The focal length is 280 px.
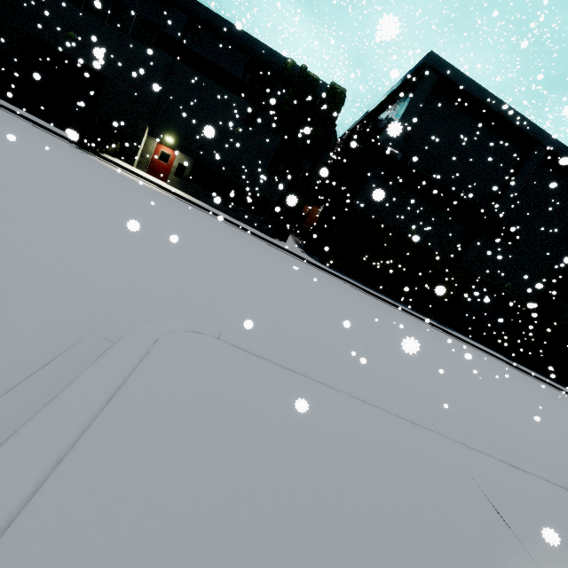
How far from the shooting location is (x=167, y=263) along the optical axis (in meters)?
7.04

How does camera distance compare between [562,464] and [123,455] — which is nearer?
[123,455]

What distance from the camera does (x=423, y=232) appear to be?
22734 mm

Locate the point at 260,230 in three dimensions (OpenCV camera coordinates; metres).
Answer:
(-1.80, -4.11, 21.72)

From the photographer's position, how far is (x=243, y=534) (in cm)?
206

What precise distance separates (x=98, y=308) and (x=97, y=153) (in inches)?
714

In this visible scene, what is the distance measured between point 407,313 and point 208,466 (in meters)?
21.5

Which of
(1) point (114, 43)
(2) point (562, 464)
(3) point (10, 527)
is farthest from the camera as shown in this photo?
(1) point (114, 43)

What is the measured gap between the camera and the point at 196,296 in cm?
607

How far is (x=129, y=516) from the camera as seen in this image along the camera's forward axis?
1.83m

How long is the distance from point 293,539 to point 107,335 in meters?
2.96

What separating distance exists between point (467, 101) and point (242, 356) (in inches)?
1000

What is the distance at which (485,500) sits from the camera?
12.8 feet

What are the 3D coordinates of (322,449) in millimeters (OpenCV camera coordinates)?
(443, 1898, 3256)

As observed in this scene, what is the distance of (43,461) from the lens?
1.85 meters

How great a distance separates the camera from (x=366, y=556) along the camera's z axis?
235 centimetres

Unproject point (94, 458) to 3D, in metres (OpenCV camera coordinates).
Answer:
(-1.37, 1.26, 2.05)

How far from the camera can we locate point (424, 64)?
1902 centimetres

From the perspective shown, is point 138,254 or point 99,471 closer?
point 99,471

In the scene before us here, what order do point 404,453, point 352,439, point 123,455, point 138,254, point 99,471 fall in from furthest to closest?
point 138,254
point 404,453
point 352,439
point 123,455
point 99,471

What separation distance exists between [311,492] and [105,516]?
1721 mm

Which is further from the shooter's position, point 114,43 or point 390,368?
point 114,43

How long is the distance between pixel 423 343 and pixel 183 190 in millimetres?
18485
